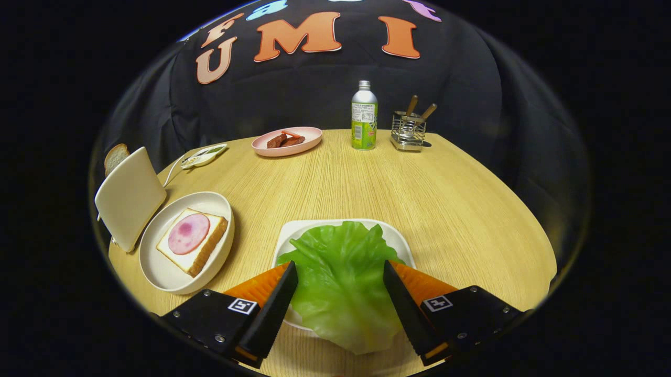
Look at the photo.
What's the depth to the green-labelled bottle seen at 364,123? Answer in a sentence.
In camera coordinates, the green-labelled bottle seen at 364,123 has a depth of 0.367 m.

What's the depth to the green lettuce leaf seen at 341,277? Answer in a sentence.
In camera coordinates, the green lettuce leaf seen at 341,277 has a depth of 0.131 m.

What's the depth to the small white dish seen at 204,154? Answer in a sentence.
In camera coordinates, the small white dish seen at 204,154 has a depth of 0.440 m.

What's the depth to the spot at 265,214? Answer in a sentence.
In camera coordinates, the spot at 265,214 has a depth of 0.231 m.

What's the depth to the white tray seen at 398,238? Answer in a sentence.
In camera coordinates, the white tray seen at 398,238 has a depth of 0.164 m.

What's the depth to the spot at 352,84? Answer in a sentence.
In camera coordinates, the spot at 352,84 has a depth of 0.524 m.

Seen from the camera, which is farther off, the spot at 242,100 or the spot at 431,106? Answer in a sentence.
Between the spot at 242,100 and the spot at 431,106, the one lying at greater depth is the spot at 242,100.

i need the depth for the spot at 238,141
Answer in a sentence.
The depth of the spot at 238,141 is 0.612 m.

